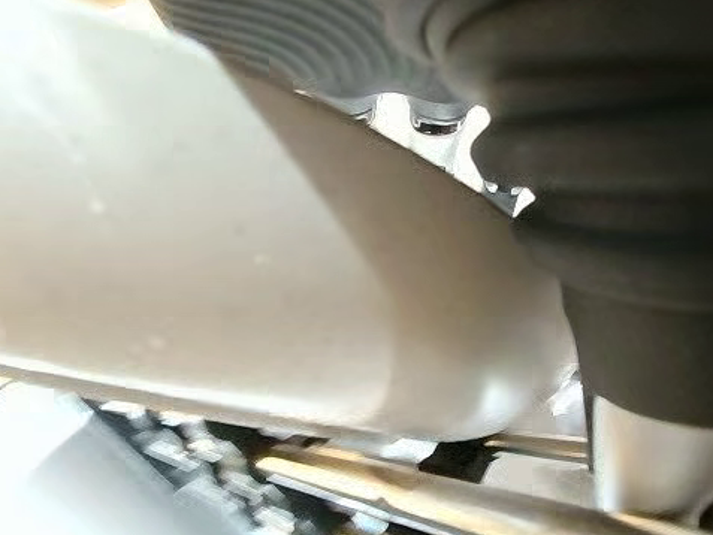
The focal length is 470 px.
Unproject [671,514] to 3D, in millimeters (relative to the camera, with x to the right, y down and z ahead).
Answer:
(66, 52, 91)

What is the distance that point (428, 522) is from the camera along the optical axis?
134mm

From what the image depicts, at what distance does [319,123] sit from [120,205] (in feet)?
0.108

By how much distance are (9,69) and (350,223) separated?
51 mm

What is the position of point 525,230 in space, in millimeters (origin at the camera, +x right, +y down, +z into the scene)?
(28, -6, 77)

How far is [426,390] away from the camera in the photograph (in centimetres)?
9.7

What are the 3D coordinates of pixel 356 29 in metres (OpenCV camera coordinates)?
(0.000, -0.059, 0.124)

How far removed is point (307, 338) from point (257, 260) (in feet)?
0.058

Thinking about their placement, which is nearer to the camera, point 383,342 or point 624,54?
point 624,54

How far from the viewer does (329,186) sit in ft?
0.261

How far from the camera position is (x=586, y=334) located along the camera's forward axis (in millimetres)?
79

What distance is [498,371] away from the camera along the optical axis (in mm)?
100

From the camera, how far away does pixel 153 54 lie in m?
0.072

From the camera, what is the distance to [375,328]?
0.088 meters

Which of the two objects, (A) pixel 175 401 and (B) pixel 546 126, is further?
(A) pixel 175 401

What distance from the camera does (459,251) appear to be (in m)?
0.090

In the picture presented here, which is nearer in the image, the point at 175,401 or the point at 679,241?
the point at 679,241

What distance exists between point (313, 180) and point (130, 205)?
1.09 inches

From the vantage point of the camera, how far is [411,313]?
0.088 meters

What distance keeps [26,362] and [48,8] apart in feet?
0.188

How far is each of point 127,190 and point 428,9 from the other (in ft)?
0.166
